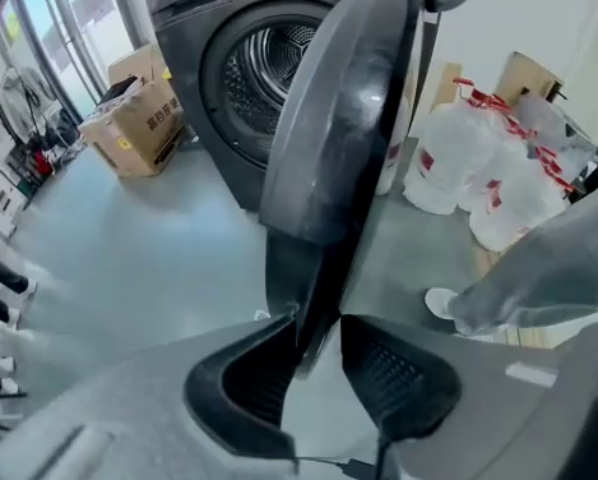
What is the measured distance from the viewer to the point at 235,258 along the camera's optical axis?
77.7 cm

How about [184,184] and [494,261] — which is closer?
[494,261]

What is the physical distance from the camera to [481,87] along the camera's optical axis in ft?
2.209

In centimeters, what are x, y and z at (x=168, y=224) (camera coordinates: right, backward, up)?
(-66.1, -89.6, 7.1)

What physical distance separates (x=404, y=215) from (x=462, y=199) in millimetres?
311

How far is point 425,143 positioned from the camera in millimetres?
569

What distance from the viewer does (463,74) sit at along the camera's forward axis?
0.657 m

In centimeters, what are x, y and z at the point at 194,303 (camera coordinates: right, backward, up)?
(-40.7, -70.2, -24.7)

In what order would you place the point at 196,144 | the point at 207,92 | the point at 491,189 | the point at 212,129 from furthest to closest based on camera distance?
the point at 196,144
the point at 491,189
the point at 212,129
the point at 207,92

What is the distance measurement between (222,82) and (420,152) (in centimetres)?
70.7

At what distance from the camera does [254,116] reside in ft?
1.583

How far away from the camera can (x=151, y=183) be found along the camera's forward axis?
106.2cm

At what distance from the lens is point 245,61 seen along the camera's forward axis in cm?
33.5

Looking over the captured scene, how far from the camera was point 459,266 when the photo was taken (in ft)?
2.099

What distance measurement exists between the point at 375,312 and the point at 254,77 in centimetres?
78.2

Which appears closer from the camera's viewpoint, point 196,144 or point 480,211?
point 480,211

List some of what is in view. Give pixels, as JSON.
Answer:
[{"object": "grey washing machine", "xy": [251, 38]}, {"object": "cardboard box", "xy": [138, 124]}]

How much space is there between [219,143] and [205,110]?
10.8 cm
